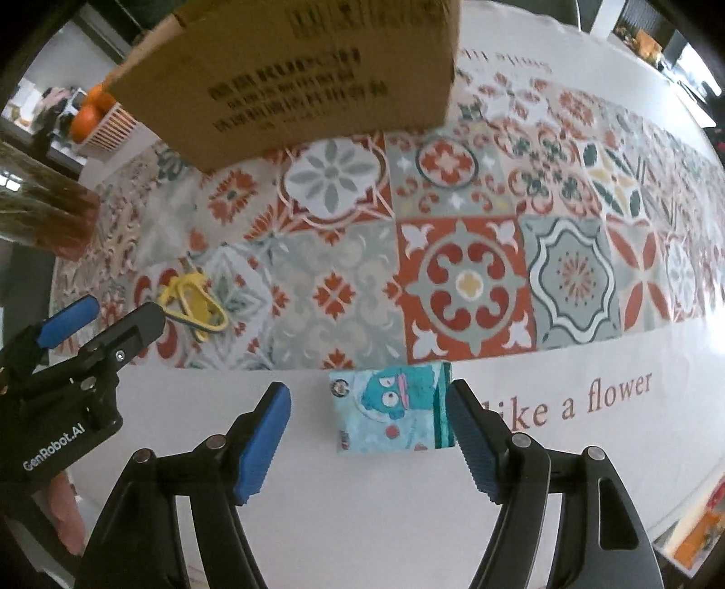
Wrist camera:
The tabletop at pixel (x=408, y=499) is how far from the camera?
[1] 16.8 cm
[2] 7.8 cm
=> 1
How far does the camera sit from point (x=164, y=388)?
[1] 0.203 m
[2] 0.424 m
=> 1
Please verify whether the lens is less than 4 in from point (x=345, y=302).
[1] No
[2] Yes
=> 1
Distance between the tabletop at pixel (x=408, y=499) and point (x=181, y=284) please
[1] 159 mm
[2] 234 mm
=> 2
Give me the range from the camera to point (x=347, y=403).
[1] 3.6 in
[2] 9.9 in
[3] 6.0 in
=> 3
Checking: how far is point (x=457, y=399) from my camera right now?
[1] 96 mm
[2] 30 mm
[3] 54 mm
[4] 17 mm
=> 1
